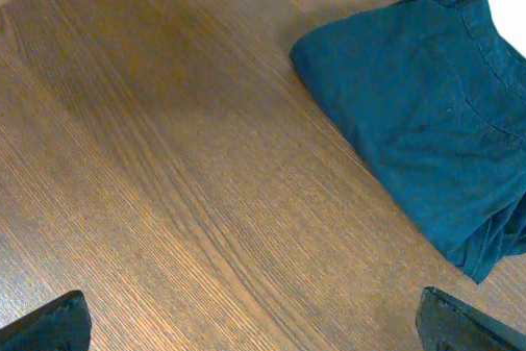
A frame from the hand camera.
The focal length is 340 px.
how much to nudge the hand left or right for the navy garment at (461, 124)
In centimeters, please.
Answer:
19.6 to the right
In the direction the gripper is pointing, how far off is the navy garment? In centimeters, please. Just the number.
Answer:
24.4
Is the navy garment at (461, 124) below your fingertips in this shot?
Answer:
no
